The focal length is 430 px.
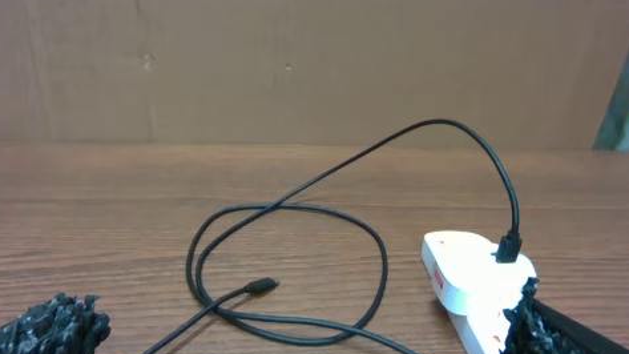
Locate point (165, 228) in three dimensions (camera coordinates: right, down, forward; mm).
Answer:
(-150, 52, 434)

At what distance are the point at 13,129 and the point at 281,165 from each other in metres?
0.395

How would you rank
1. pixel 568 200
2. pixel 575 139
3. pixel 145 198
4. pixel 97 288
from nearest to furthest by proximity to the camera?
pixel 97 288 → pixel 145 198 → pixel 568 200 → pixel 575 139

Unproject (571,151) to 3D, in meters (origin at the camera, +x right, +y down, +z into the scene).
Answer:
(0.391, -0.040, 0.662)

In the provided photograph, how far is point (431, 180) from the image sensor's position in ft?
1.814

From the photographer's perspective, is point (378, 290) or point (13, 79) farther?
point (13, 79)

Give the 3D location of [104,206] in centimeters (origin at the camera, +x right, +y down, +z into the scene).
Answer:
(-22.9, 3.2, 46.4)

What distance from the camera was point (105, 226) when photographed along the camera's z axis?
1.417 feet

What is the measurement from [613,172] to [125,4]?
2.285 ft

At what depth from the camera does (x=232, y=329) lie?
32.5 centimetres

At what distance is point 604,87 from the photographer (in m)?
0.627

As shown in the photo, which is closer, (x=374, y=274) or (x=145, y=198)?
(x=374, y=274)

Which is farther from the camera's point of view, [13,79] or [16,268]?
[13,79]

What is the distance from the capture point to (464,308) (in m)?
0.309

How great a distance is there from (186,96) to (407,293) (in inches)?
15.92

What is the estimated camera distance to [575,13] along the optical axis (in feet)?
1.897

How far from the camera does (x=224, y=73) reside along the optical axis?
1.927 ft

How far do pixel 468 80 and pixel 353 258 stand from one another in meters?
0.348

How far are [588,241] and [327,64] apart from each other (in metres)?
0.371

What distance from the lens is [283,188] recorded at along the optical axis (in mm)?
517

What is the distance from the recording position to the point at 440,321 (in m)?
0.342

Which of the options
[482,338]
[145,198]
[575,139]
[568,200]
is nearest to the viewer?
[482,338]

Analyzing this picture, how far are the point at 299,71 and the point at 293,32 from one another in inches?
2.07
